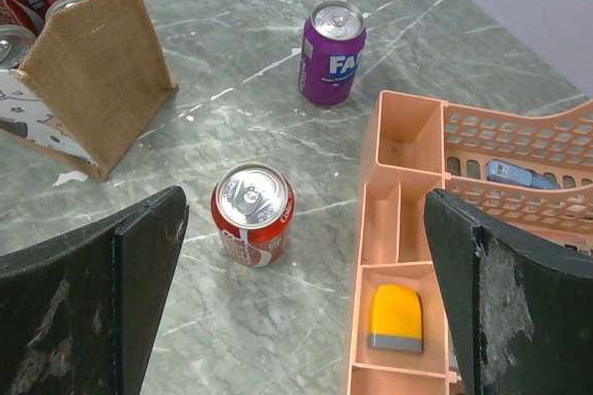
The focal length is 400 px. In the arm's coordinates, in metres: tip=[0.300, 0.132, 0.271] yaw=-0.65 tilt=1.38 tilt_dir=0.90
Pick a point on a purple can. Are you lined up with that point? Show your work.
Purple can: at (334, 29)
Going straight down, the gripper lands at: (286, 295)
Offset right in the picture ≈ 0.034 m
Offset up in the picture ≈ 0.233 m
Picture right, in the arm's axes = (cos(yaw), sin(yaw)) = (cos(-0.65), sin(-0.65)) = (0.796, -0.605)
Picture up, in the arm's axes = (-sin(yaw), cos(yaw)) = (0.605, 0.796)
Move = offset right · picture right + offset up · picture up = 0.034 · (0.796, -0.605) + 0.233 · (0.605, 0.796) = (0.168, 0.165) m
Goal = tip + move = (0.300, 0.132) + (0.168, 0.165) = (0.468, 0.297) m
Distance to move = √(0.168² + 0.165²) = 0.235 m
Lined up (within 0.02 m)? 0.235 ≥ 0.02, so no
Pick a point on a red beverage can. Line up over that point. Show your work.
Red beverage can: at (253, 200)
Going straight down, the gripper lands at: (286, 295)
Offset right in the picture ≈ -0.032 m
Offset up in the picture ≈ 0.052 m
Picture right, in the arm's axes = (cos(yaw), sin(yaw)) = (cos(-0.65), sin(-0.65)) = (0.796, -0.605)
Picture up, in the arm's axes = (-sin(yaw), cos(yaw)) = (0.605, 0.796)
Move = offset right · picture right + offset up · picture up = -0.032 · (0.796, -0.605) + 0.052 · (0.605, 0.796) = (0.006, 0.061) m
Goal = tip + move = (0.300, 0.132) + (0.006, 0.061) = (0.306, 0.193) m
Distance to move = √(0.006² + 0.061²) = 0.061 m
Lined up before moving (within 0.02 m)? 0.061 ≥ 0.02, so no
